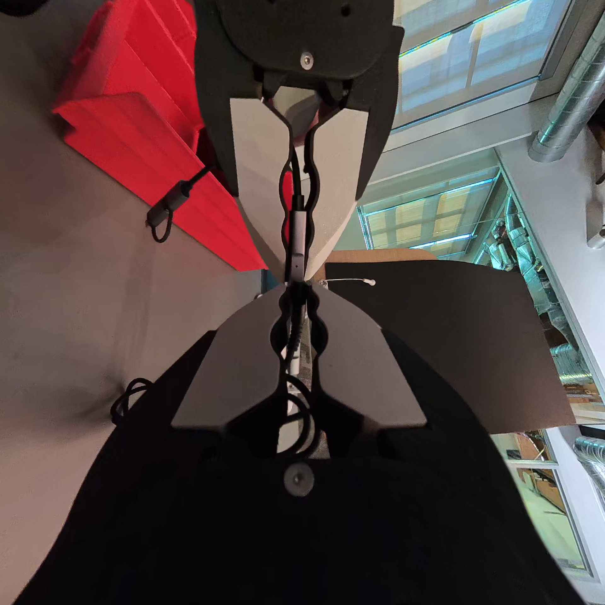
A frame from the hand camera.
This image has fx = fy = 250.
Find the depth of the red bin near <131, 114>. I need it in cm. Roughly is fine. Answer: 19
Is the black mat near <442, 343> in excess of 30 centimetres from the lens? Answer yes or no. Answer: yes
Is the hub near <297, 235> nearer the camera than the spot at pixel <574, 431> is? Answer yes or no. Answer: yes
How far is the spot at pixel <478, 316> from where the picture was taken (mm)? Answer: 450
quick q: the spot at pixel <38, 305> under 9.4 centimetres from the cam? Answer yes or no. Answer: no
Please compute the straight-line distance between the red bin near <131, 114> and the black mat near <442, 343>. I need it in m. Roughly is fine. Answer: 0.47
